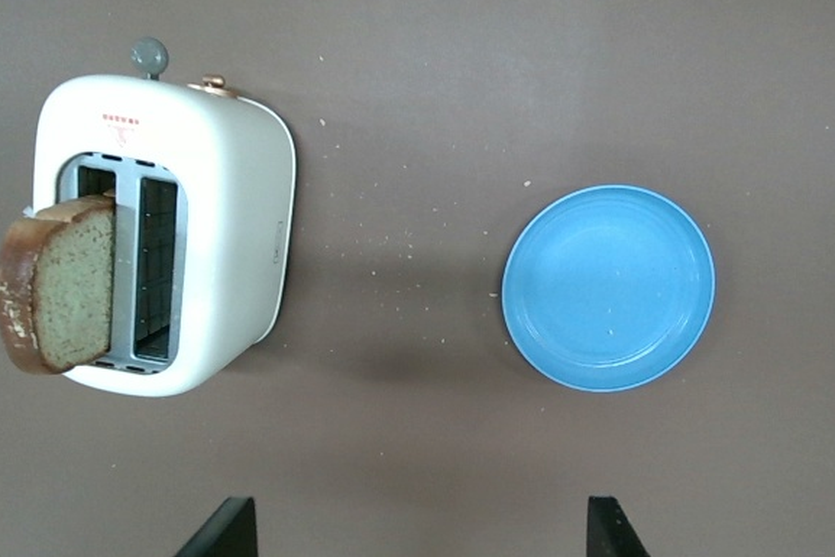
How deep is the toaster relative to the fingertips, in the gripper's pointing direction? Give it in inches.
8.4 inches.
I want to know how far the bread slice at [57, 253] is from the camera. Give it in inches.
12.9 inches.
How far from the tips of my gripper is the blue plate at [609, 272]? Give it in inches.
16.2 inches.
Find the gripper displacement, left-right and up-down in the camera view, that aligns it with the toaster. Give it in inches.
Left: 6.4 inches; up: 5.3 inches.
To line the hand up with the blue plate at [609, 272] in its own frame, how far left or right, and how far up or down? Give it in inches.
Right: 6.1 inches; up: 2.1 inches.
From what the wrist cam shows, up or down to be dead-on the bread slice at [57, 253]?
Up.
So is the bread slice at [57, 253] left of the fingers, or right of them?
Left.
